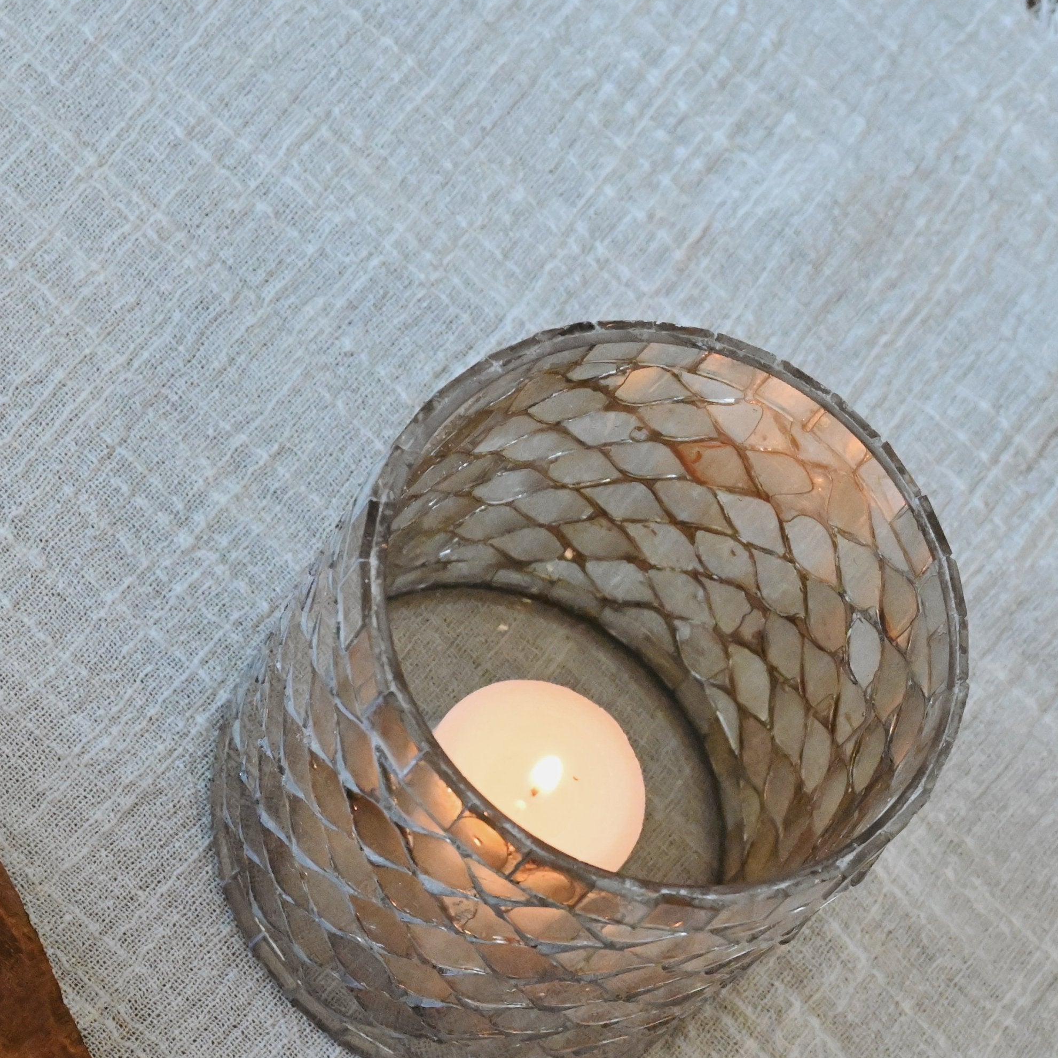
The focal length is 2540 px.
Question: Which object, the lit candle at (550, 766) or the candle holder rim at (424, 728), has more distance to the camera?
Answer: the lit candle

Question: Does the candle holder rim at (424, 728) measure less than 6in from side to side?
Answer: yes

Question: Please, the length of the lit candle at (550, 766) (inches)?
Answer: 1.4in

